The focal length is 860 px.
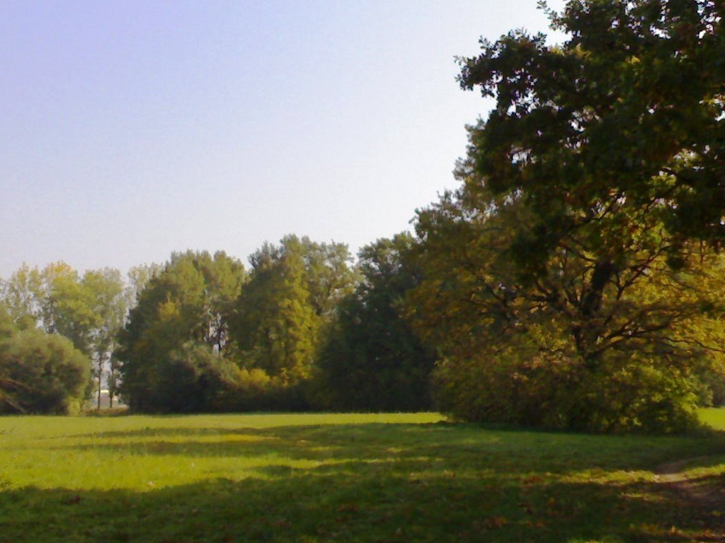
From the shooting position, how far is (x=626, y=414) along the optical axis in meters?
36.2

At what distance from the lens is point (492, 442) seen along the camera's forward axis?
91.5ft

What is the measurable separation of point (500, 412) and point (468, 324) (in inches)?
192

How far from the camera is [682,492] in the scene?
56.9 ft

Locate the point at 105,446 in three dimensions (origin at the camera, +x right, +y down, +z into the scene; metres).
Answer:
(-8.15, 5.61, 28.22)

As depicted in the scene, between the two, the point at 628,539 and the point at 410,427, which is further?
the point at 410,427

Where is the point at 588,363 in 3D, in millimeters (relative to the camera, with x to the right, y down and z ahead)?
(9559, 3881, 35909)

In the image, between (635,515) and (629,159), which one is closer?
(629,159)

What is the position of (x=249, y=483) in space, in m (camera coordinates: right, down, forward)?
(-2.27, 4.31, 17.63)

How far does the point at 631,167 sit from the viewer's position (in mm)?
12168

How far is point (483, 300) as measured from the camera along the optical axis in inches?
1445

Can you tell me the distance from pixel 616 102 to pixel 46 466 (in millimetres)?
15694

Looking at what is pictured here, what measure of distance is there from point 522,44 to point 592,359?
20575mm

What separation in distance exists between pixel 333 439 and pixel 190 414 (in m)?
45.0

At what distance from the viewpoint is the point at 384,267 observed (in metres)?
75.5

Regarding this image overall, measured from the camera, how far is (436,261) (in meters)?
36.6

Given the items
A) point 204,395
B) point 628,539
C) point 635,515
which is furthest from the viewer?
point 204,395

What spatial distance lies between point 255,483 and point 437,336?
830 inches

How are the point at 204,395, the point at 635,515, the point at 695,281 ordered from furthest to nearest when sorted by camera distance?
the point at 204,395
the point at 695,281
the point at 635,515

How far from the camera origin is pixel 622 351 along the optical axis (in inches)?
1412

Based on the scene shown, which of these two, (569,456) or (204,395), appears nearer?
(569,456)

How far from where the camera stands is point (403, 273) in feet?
238

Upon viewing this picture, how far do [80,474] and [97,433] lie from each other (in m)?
18.7
